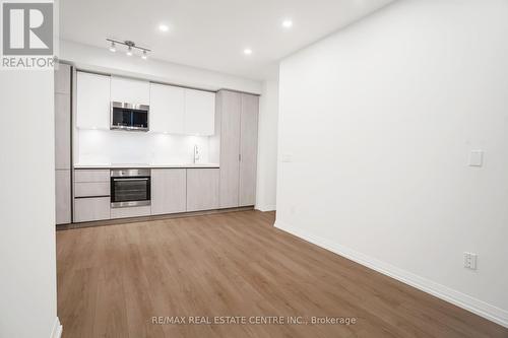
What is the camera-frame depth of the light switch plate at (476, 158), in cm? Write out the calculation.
Edges: (475, 150), (475, 167)
Physical span parallel to the image plane ≈ 13.7 cm
Span in the image = 167 - 150 = 17 px
Focal length ≈ 250 px
Depth = focal length · physical span / span in the image = 250 · 13.7 / 17 = 201.5 cm
